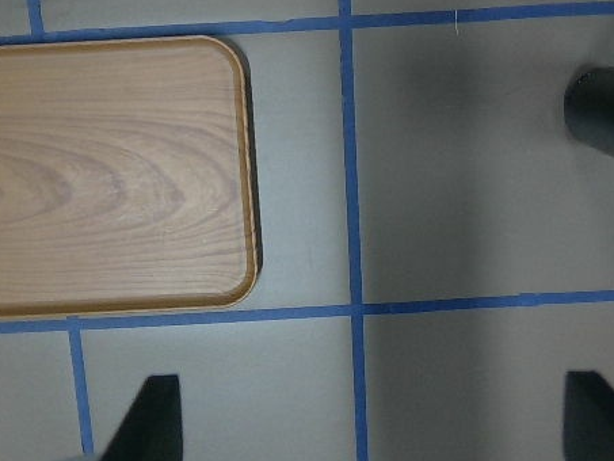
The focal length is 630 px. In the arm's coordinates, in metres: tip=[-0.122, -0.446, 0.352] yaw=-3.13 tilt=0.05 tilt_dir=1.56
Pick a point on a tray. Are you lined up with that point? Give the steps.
Tray: at (76, 176)
Where the gripper would land: (335, 163)
Offset right in the picture ≈ -0.212 m
Offset up in the picture ≈ -0.010 m
Picture right, in the arm's axes = (cos(yaw), sin(yaw)) = (cos(-3.13), sin(-3.13)) = (-1.000, -0.012)
Picture up, in the arm's axes = (-sin(yaw), cos(yaw)) = (0.012, -1.000)
Move = offset right × picture right + offset up × picture up = -0.212 × (-1.000, -0.012) + (-0.010) × (0.012, -1.000) = (0.212, 0.013) m
New position = tip + move = (-0.122, -0.446) + (0.212, 0.013) = (0.090, -0.433) m
Distance to move = √(0.212² + 0.013²) = 0.212 m
Lined up (within 0.02 m)? 0.212 ≥ 0.02, so no
